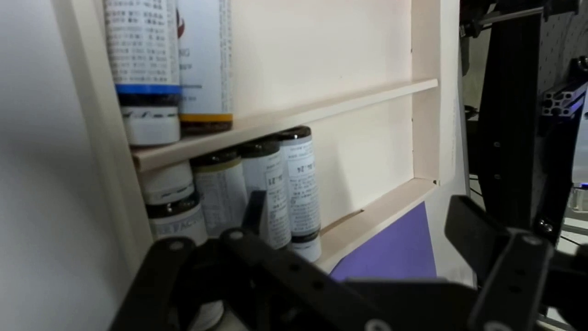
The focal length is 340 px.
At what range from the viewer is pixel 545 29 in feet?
1.280

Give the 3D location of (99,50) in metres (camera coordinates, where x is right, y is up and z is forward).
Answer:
(-0.061, 0.036, 0.105)

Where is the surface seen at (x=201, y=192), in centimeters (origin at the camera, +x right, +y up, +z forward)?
(-4.0, -1.1, 14.5)

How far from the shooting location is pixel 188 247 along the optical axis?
0.107m

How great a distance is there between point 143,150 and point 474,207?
0.438 ft

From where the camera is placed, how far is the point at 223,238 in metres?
0.114

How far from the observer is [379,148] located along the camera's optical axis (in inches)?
10.66

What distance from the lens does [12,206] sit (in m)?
0.114

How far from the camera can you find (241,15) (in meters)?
0.167

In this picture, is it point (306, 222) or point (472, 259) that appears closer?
point (472, 259)

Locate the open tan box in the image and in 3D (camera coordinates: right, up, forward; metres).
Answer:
(372, 151), at (0.060, 0.012, 0.264)

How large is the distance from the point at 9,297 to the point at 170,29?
10.9 cm

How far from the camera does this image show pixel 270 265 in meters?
0.093

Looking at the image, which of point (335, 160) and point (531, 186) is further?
point (531, 186)

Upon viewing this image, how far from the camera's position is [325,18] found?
20.9cm

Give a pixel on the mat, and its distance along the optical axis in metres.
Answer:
(392, 248), 0.311 metres

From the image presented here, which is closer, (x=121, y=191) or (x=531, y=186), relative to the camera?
(x=121, y=191)

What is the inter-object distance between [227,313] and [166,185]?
0.239 feet

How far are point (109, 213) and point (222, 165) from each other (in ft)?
0.158
